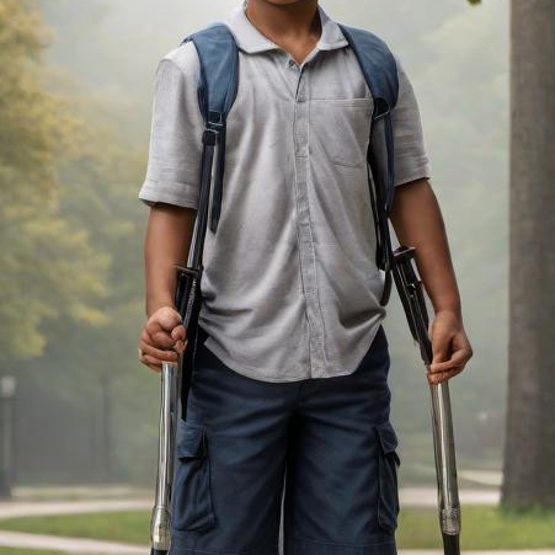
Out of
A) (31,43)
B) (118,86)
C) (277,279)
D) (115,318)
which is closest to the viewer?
(277,279)

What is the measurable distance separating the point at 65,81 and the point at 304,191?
100 feet

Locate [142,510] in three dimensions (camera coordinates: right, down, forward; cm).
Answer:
(-174, 299, 2099)

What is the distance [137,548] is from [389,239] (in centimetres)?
1255

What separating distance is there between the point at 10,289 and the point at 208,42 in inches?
834

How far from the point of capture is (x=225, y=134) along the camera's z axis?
3259 mm

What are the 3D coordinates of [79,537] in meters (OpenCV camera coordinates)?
(-2.02, 2.64, 16.63)

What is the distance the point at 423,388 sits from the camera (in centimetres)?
4082

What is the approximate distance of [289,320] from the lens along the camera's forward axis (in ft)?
10.5

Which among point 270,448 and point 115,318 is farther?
point 115,318

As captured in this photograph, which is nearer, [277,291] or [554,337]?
[277,291]

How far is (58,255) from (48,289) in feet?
10.1

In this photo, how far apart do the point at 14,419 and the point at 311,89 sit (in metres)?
33.8

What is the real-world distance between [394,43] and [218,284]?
47125mm

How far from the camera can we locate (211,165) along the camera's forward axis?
3.23 m

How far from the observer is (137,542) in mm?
16194

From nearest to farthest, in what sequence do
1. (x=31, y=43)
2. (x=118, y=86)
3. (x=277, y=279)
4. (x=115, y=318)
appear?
(x=277, y=279) < (x=31, y=43) < (x=115, y=318) < (x=118, y=86)

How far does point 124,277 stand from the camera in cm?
3325

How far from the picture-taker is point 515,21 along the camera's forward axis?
16902 millimetres

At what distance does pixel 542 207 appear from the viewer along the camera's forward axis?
17.0 m

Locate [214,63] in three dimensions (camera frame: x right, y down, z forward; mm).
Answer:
(-126, -431, 3285)

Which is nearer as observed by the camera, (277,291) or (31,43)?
(277,291)

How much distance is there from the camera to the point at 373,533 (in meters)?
3.19
